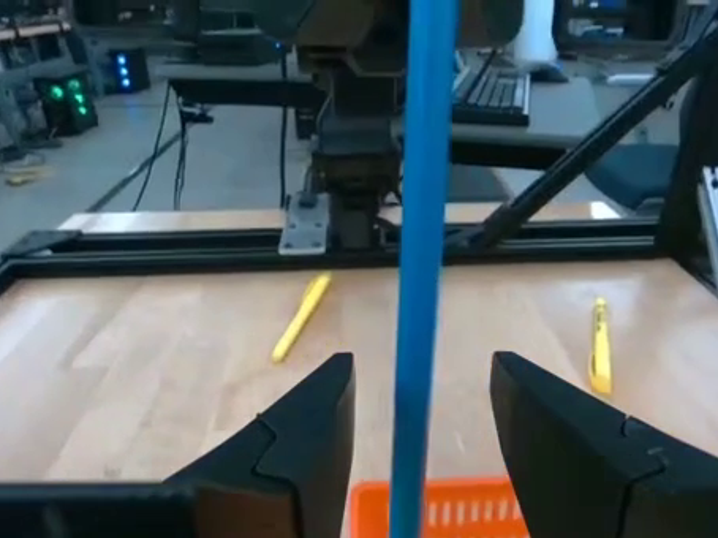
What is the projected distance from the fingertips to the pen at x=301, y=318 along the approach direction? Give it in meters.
0.332

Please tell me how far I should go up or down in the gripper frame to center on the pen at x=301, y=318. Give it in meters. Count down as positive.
0.129

